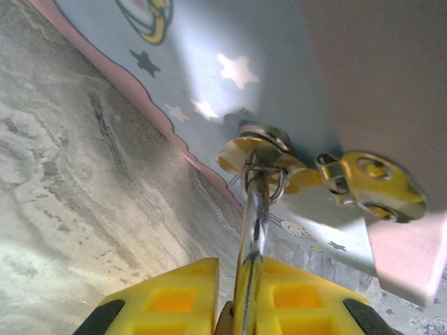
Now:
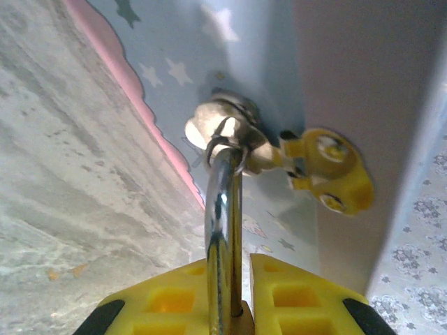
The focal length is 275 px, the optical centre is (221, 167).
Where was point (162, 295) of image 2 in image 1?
on the gripper
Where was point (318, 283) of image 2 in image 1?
on the gripper
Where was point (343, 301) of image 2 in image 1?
on the gripper
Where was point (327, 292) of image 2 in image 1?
on the gripper
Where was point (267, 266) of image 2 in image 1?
on the gripper
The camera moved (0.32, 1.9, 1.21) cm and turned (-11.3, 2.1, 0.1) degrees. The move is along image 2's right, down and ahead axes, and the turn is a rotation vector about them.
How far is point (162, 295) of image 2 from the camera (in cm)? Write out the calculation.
Same point in image 1: it moves with the camera, so can't triangulate
Depth by eye ≈ 7.0 cm
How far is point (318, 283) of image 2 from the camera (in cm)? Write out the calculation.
Same point in image 1: it moves with the camera, so can't triangulate
Depth by eye ≈ 7.0 cm
